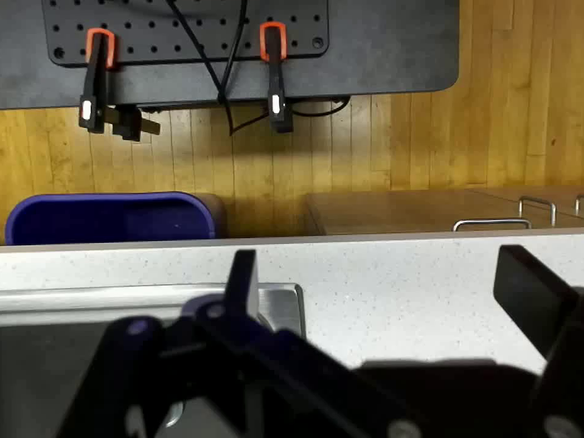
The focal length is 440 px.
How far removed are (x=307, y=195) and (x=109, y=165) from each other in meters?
0.589

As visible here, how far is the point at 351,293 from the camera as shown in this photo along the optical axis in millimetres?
477

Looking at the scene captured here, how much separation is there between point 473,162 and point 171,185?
906 millimetres

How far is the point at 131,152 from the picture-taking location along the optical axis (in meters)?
1.303

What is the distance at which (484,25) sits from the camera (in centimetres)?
126.0

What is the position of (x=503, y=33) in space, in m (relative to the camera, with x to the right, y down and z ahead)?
(0.605, -0.533, 1.265)

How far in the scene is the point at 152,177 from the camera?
1.316 m

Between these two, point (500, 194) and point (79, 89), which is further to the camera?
point (500, 194)

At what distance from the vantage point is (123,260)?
466 mm

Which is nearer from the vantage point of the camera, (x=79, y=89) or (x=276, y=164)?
(x=79, y=89)

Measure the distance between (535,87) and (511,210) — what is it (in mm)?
605

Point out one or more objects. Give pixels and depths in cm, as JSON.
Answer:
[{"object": "purple-blue bin", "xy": [112, 198], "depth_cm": 82.3}, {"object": "dark table", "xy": [387, 60], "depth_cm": 49.2}, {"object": "wooden floor", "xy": [557, 110], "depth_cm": 130.7}]

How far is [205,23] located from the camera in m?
0.471

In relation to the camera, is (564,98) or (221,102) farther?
(564,98)

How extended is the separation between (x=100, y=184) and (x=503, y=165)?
1204 millimetres

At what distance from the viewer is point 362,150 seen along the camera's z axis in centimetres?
131.5

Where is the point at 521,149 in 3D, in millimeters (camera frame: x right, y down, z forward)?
(686, -207, 1325)

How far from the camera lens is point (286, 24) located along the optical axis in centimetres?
47.4
